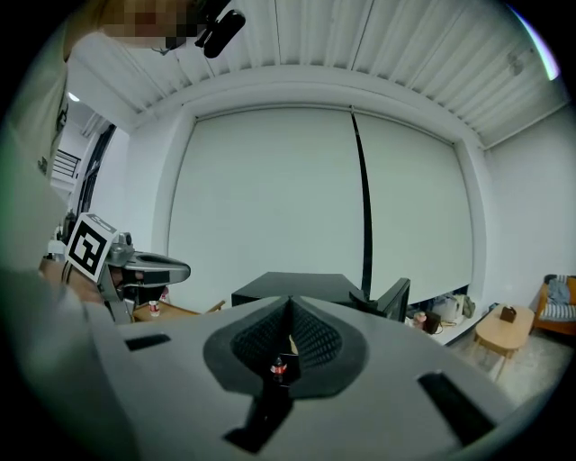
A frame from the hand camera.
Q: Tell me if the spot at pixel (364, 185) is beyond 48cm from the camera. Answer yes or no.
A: Yes.
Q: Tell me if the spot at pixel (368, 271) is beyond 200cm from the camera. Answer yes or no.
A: No.
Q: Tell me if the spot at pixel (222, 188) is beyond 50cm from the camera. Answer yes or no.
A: Yes.
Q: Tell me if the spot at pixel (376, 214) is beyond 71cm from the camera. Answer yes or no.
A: Yes.
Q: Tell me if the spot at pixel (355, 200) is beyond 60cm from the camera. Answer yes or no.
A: Yes.
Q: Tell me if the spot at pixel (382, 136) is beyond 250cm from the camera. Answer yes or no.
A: No.
